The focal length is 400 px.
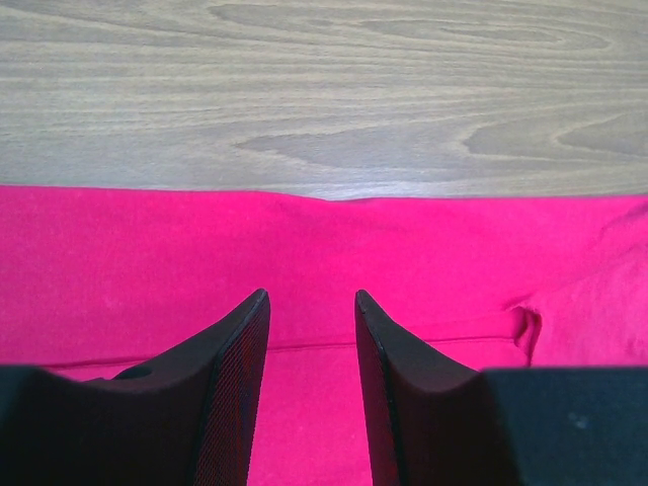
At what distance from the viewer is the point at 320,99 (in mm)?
294

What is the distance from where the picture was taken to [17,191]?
0.23 meters

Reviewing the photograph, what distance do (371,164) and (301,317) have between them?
12.8cm

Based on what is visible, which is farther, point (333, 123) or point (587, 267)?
point (587, 267)

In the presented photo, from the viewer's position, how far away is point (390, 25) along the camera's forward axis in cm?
31.5

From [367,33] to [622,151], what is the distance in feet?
0.96

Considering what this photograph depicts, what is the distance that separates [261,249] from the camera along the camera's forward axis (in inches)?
10.74

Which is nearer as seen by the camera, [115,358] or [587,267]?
[115,358]

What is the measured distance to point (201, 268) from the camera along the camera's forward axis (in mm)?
260

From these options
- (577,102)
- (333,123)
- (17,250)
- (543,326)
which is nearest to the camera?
(17,250)

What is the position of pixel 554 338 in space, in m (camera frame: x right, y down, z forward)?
(0.206, 0.082, 0.356)

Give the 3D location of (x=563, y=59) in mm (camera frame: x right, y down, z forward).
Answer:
(227, -181, 375)

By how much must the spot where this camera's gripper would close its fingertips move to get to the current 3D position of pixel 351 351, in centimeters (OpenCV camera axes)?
(2.5, 5.8, 14.4)

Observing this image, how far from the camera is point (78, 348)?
0.23m

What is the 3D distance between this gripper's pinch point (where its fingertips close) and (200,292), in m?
0.13

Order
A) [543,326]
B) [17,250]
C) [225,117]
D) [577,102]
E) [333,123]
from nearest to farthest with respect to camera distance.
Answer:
1. [17,250]
2. [225,117]
3. [333,123]
4. [543,326]
5. [577,102]

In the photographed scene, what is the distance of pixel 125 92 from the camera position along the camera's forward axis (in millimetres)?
251

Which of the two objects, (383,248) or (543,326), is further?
(543,326)

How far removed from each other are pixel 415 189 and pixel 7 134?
0.27 metres

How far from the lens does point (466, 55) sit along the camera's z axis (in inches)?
13.32

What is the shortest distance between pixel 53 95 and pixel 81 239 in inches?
3.52

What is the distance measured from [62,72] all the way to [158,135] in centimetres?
6.5

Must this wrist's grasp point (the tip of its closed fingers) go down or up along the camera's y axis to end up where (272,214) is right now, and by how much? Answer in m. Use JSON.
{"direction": "up", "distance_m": 0.042}

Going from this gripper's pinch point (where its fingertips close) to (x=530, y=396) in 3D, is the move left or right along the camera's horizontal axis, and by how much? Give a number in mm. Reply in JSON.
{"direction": "right", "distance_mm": 23}

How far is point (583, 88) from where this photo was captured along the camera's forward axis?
0.38m

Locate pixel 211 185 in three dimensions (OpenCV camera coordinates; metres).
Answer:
(-0.078, -0.042, 0.268)

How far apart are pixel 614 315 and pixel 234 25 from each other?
42.1cm
